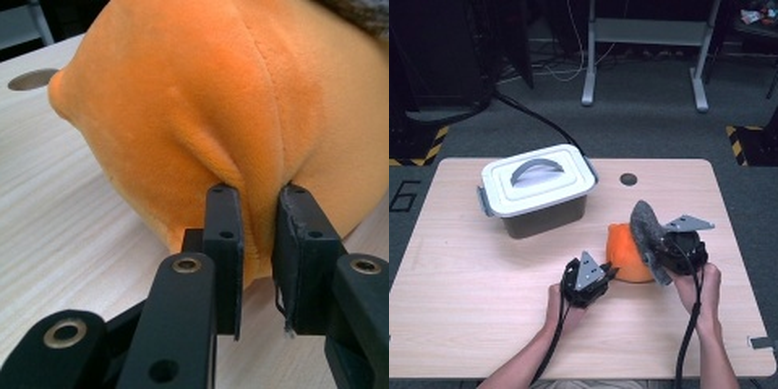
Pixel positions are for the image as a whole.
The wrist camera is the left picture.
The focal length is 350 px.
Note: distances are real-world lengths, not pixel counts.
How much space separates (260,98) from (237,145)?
0.02 meters

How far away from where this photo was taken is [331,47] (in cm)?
10.5

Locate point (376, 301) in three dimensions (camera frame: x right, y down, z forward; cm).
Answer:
(3.0, 1.8, 5.6)

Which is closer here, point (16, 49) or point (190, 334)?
point (190, 334)

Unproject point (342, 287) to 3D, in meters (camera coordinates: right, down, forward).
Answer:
(0.028, 0.018, 0.064)

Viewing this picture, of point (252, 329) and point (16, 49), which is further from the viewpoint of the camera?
point (16, 49)

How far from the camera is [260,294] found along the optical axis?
14.2 centimetres

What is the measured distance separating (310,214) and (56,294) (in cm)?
12.0

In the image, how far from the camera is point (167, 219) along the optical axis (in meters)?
0.12

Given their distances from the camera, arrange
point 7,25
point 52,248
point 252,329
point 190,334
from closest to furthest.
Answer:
point 190,334, point 252,329, point 52,248, point 7,25

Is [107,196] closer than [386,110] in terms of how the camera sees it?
No

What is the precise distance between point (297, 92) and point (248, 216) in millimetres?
39

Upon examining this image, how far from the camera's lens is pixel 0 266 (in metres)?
0.17

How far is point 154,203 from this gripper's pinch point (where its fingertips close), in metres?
0.03

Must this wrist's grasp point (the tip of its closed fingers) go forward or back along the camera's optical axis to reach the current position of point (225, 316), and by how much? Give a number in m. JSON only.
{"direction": "back", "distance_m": 0.034}

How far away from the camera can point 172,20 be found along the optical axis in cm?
10.2

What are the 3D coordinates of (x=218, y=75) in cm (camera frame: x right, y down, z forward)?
(0.7, -3.3, 9.7)

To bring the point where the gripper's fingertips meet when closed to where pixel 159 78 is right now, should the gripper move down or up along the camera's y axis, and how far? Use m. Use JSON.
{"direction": "up", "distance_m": 0.042}

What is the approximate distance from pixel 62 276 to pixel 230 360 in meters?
0.09

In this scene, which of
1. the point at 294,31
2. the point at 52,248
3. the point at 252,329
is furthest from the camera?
the point at 52,248

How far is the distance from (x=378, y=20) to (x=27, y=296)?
173 millimetres

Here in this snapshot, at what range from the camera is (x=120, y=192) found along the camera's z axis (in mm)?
139

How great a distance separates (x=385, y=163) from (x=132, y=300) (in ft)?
0.37

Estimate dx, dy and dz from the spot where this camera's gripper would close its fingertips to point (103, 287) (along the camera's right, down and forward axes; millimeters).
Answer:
(-59, 33, 43)

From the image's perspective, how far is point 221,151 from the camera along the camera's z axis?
0.09 meters

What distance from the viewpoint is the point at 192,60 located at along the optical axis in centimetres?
10.0

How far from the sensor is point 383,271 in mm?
63
